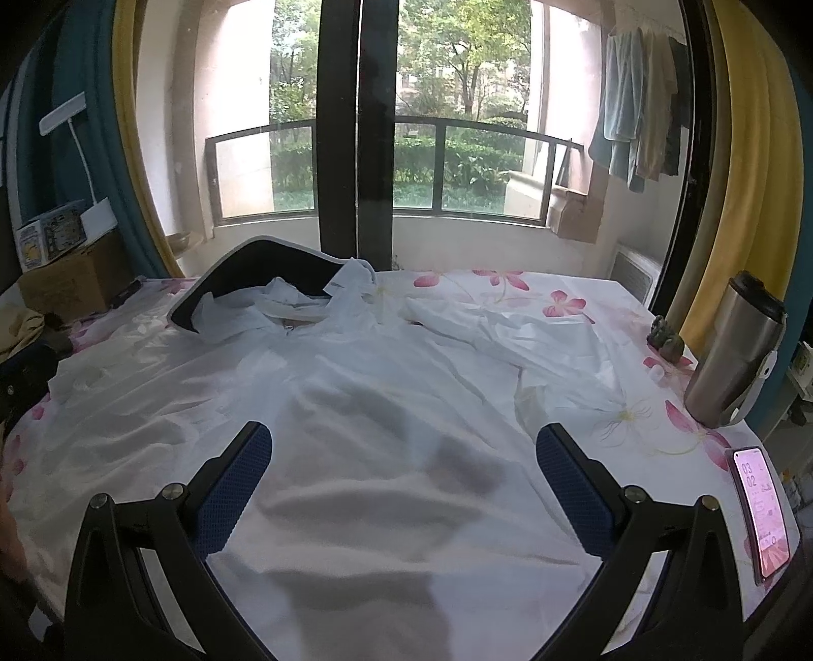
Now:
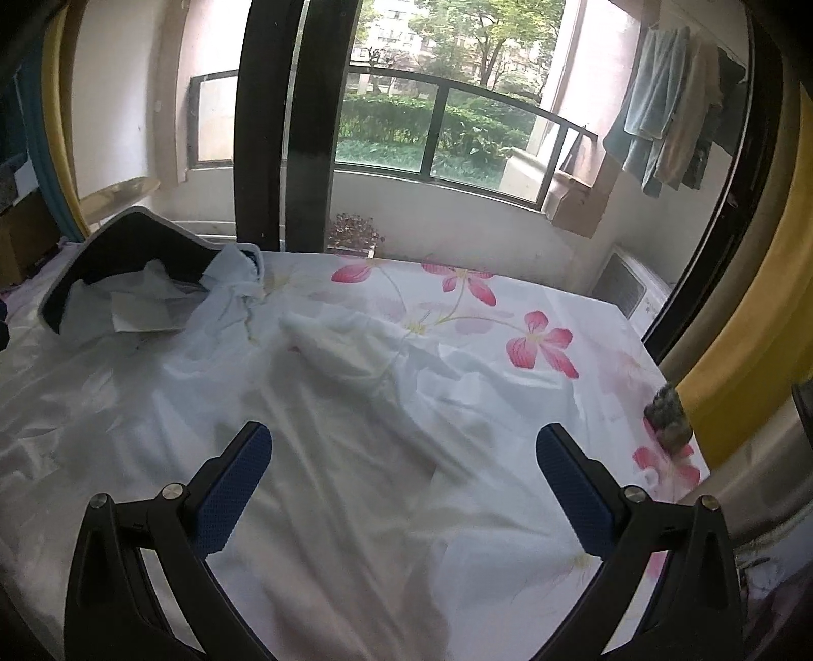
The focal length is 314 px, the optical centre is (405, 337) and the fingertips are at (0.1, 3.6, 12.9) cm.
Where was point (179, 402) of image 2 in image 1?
[344, 358]
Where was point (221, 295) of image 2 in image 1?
[348, 294]
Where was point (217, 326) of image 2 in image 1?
[352, 313]
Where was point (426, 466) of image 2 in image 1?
[517, 368]
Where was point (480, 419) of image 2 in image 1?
[538, 344]
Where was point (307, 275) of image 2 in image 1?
[395, 284]
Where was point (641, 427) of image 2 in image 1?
[645, 347]
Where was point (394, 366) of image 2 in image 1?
[481, 323]
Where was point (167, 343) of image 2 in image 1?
[313, 328]
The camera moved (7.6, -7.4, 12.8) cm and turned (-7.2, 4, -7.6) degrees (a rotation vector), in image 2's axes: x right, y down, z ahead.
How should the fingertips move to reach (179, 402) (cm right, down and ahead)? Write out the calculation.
Match in image 1: (344, 358)
Lens distortion: too large to triangulate
Estimated depth: about 17.3 cm
Right of the camera: about -15.7 cm
Down from the camera: about 4.5 cm
From the fingertips = (right, down, depth) - fingertips = (-15.7, 4.5, 17.3) - (0.1, 3.6, 12.9) = (-15.8, 0.9, 4.4) cm
Between the fingers? no
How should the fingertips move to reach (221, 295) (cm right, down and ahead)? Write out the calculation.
Match in image 1: (348, 294)
Lens distortion: too large to triangulate
Estimated depth: about 23.3 cm
Right of the camera: about -15.7 cm
Down from the camera: about -3.7 cm
From the fingertips = (right, down, depth) - fingertips = (-15.7, -3.7, 23.3) - (0.1, 3.6, 12.9) = (-15.8, -7.3, 10.4) cm
Between the fingers? no
